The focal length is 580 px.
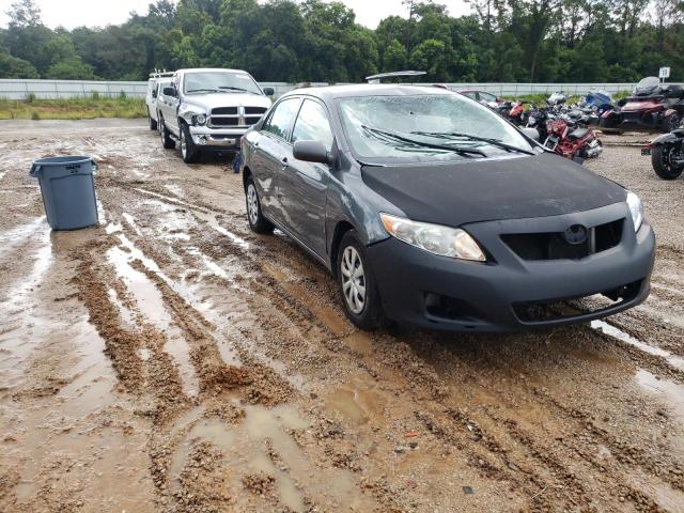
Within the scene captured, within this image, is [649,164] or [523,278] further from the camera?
[649,164]

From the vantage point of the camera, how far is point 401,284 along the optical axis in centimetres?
351

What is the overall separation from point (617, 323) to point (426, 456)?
86.5 inches

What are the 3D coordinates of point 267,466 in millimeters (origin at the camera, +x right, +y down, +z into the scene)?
(-359, 1016, 2812)

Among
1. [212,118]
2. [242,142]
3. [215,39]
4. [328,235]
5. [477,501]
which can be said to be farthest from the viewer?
[215,39]

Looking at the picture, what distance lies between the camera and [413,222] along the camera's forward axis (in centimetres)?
347

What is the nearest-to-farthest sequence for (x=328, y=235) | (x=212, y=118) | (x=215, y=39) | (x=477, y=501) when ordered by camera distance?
(x=477, y=501) → (x=328, y=235) → (x=212, y=118) → (x=215, y=39)

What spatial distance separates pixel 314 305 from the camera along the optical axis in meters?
4.69

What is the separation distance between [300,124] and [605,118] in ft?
48.2

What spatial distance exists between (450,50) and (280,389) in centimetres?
5500

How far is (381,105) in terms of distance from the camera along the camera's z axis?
15.9 feet

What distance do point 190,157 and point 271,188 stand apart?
7.01 metres

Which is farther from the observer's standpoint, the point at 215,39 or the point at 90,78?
the point at 90,78

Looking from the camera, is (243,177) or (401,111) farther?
(243,177)

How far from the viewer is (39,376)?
3.70 meters

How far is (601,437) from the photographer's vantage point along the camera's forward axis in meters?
2.94

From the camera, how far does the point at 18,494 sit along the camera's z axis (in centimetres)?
267

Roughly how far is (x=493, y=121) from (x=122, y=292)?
3.55 meters

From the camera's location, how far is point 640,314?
442cm

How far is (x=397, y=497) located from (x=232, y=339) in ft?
6.34

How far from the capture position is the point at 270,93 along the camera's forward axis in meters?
13.8

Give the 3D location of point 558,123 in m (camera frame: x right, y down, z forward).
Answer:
(4.57, -2.81, 12.29)

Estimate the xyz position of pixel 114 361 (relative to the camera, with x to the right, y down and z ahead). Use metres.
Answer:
(-1.52, 0.70, 3.88)
